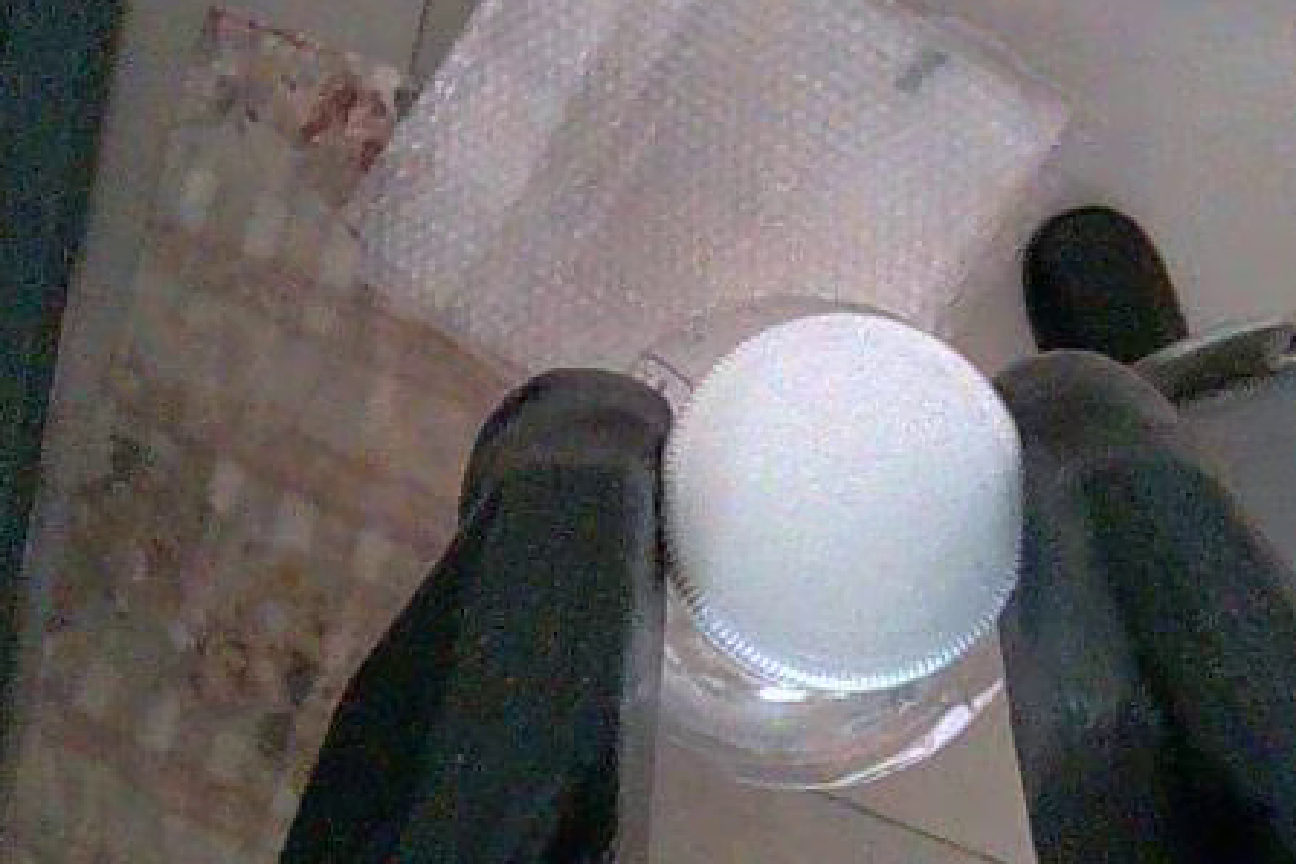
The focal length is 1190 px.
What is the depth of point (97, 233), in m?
0.758
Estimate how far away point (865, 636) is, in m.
0.086
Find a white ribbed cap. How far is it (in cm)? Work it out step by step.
Position in the image: (842, 456)
Opposite edges: (842, 314), (842, 688)
Apparent size = 688 - 314 = 374 px
Actual size ≈ 2.8 cm
Depth = focal length × actual size / apparent size = 1190 × 2.8 / 374 = 8.9 cm
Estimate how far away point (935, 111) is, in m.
0.609
